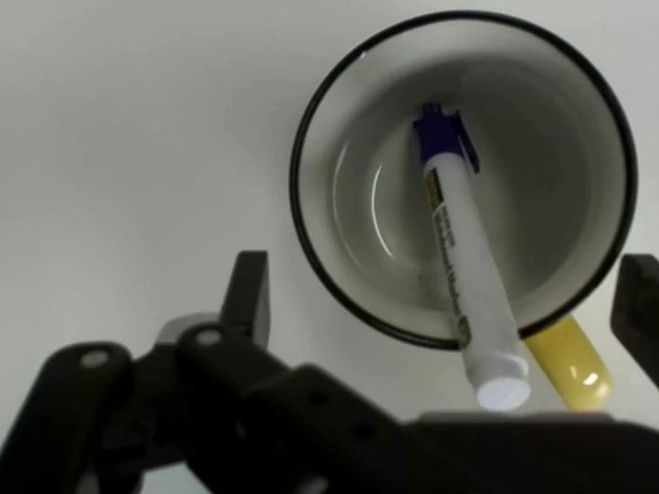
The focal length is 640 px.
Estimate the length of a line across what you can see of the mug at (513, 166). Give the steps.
Actual size ≈ 9.9 cm
Endpoints: (292, 213), (633, 142)
Size in pixels = sqrt((633 - 292)^2 + (213 - 142)^2) = 348 px
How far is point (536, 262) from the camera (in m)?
0.205
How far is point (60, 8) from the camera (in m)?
0.312
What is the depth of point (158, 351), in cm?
12.1
